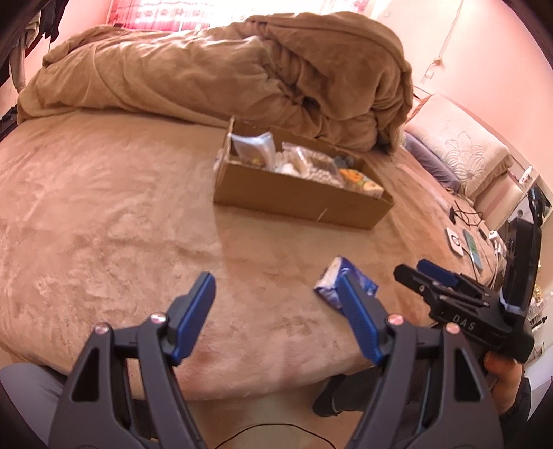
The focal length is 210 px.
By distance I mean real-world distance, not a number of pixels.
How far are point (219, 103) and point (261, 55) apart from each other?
0.14 m

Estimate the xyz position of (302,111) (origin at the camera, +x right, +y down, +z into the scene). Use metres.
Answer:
(0.068, -0.276, 0.470)

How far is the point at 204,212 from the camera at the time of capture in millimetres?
235

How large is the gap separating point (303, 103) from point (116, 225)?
49.0 centimetres

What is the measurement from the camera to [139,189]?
8.68 inches

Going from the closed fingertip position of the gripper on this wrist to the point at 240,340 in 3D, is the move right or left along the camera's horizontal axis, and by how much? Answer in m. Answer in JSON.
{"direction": "left", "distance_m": 0.031}

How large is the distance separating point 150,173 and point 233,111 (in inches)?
9.41

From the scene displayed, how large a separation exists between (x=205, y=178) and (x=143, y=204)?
0.10 metres

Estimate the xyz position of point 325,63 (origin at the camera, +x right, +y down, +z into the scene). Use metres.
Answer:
(0.101, -0.324, 0.331)

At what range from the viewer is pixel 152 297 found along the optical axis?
0.16 m

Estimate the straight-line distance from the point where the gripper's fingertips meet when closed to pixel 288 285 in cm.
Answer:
9.4

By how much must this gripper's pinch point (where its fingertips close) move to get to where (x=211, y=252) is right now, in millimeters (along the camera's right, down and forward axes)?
(-64, -6, 77)

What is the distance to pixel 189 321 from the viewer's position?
75 mm

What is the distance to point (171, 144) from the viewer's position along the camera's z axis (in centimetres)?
30.8

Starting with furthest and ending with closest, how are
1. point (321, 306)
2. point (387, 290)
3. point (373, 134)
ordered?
1. point (373, 134)
2. point (387, 290)
3. point (321, 306)

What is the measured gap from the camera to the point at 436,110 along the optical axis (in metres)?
0.94

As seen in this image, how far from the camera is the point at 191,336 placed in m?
0.07

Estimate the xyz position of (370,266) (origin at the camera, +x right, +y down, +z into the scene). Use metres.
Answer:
(0.134, 0.061, 0.274)

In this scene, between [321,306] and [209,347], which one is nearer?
[209,347]

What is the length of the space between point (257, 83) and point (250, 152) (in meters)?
0.23

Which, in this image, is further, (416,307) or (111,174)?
(416,307)

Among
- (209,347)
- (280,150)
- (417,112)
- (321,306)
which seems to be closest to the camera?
(209,347)

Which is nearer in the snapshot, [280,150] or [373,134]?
[280,150]

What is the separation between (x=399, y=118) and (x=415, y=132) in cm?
87.2

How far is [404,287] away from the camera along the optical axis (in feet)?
0.88

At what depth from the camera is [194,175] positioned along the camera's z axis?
271 mm

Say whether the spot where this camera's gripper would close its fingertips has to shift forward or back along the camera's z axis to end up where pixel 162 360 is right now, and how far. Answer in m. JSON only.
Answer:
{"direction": "back", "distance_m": 0.079}
